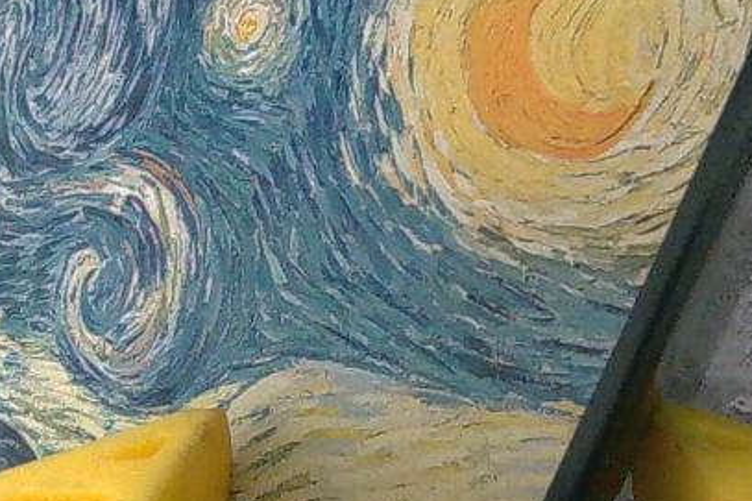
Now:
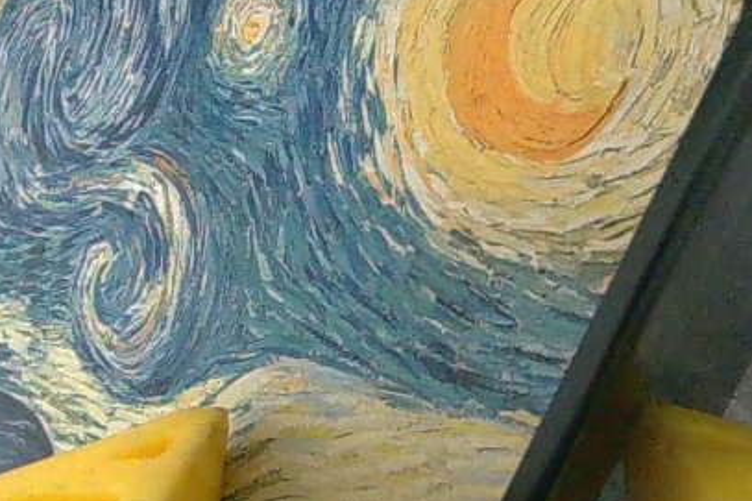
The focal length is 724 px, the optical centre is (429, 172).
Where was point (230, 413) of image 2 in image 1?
moved
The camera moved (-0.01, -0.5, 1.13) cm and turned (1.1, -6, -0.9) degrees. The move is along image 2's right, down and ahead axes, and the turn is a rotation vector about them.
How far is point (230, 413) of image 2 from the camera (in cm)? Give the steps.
Match in image 1: it moved, so can't triangulate
Estimated depth ≈ 9.6 cm
